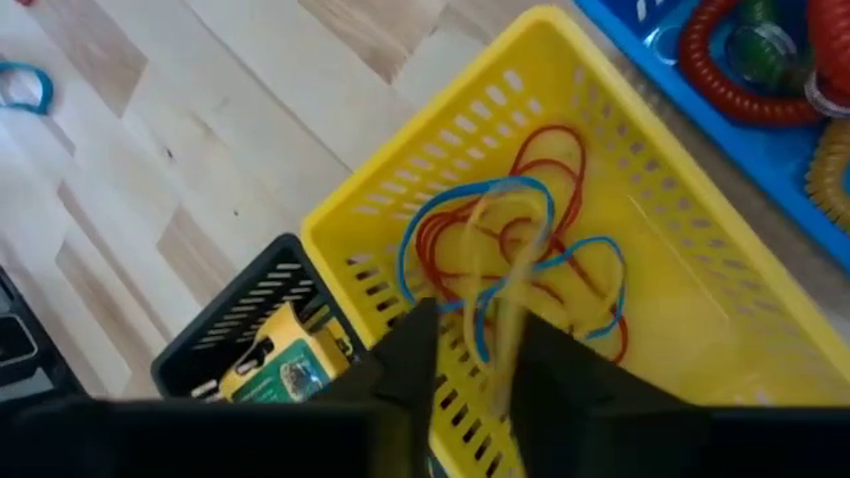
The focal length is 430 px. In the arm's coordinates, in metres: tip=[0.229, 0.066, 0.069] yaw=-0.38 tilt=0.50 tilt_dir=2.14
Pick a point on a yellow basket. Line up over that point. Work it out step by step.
Yellow basket: pixel (736, 344)
Where the gripper would land: (525, 272)
Error right in the picture ≈ 0.074 m
Error up in the picture ≈ -0.022 m
Picture right, in the arm's axes = (cos(yaw), sin(yaw)) = (cos(-0.38), sin(-0.38)) = (0.929, -0.371)
Picture up, in the arm's axes = (-sin(yaw), cos(yaw)) = (0.371, 0.929)
Move = error right × picture right + error up × picture up = 0.074 × (0.929, -0.371) + (-0.022) × (0.371, 0.929) = (0.061, -0.048) m
New position = tip + move = (0.229, 0.066) + (0.061, -0.048) = (0.290, 0.018) m
Length of the move = √(0.061² + (-0.048)²) = 0.078 m
Lined up to begin with (within 0.02 m)? 0.078 ≥ 0.02, so no
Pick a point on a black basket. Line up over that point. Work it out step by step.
Black basket: pixel (279, 279)
Where the gripper would land: (525, 272)
Error right in the picture ≈ -0.099 m
Error up in the picture ≈ -0.005 m
Picture right, in the arm's axes = (cos(yaw), sin(yaw)) = (cos(-0.38), sin(-0.38)) = (0.929, -0.371)
Picture up, in the arm's axes = (-sin(yaw), cos(yaw)) = (0.371, 0.929)
Move = error right × picture right + error up × picture up = -0.099 × (0.929, -0.371) + (-0.005) × (0.371, 0.929) = (-0.094, 0.032) m
New position = tip + move = (0.229, 0.066) + (-0.094, 0.032) = (0.135, 0.098) m
Length of the move = √((-0.094)² + 0.032²) = 0.099 m
Lined up to begin with (within 0.02 m)? 0.099 ≥ 0.02, so no
